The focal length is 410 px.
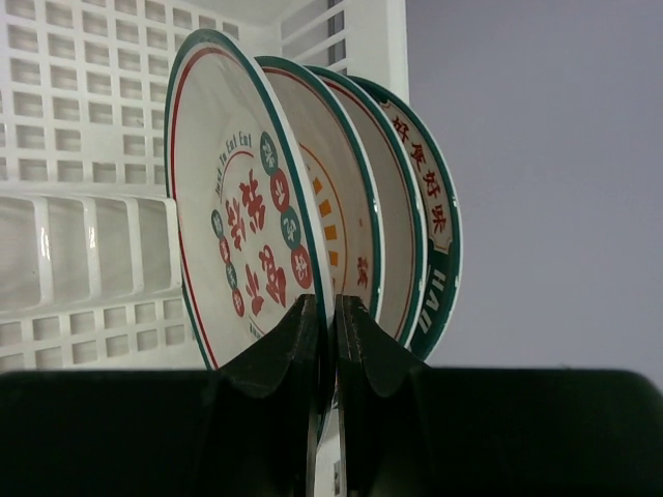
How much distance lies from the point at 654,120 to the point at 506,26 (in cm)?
13.6

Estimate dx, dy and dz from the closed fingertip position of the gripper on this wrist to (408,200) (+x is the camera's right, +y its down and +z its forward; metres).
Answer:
(0.036, -0.041, 0.031)

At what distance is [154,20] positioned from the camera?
292 mm

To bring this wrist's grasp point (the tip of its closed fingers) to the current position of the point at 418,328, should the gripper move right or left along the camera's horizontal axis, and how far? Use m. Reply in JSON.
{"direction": "right", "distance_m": 0.046}

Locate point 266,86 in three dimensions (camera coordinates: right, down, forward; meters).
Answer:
(-0.020, -0.052, 0.133)

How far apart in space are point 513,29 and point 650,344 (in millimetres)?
251

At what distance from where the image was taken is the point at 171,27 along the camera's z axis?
0.300 meters

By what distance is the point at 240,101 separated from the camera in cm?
18.3

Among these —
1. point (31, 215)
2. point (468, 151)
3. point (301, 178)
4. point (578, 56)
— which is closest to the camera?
point (301, 178)

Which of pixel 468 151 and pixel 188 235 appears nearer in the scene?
pixel 188 235

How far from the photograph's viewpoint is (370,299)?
161 mm

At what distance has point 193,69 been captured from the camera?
0.656 ft

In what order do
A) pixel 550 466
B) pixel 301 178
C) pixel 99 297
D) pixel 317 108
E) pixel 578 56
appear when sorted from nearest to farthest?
pixel 550 466 < pixel 301 178 < pixel 317 108 < pixel 99 297 < pixel 578 56

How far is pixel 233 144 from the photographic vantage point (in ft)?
0.668

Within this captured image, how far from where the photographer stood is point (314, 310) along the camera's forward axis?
0.125 m

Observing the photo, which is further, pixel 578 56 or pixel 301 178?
pixel 578 56

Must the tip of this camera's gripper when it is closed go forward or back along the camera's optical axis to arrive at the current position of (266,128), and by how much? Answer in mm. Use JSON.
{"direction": "forward", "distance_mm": 22}

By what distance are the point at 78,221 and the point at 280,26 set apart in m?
0.217

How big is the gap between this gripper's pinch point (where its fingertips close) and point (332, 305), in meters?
0.028

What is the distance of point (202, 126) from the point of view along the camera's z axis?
0.219 metres

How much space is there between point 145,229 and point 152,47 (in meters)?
0.133

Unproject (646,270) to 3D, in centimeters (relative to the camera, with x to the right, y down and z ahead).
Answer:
(20.6, 1.6, 26.1)

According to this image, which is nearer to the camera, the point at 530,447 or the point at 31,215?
the point at 530,447

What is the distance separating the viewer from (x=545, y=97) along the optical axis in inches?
11.99

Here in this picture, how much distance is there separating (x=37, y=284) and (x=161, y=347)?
0.091 metres

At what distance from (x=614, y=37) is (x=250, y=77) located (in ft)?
0.872

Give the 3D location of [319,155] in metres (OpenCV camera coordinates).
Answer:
(-0.004, -0.040, 0.180)
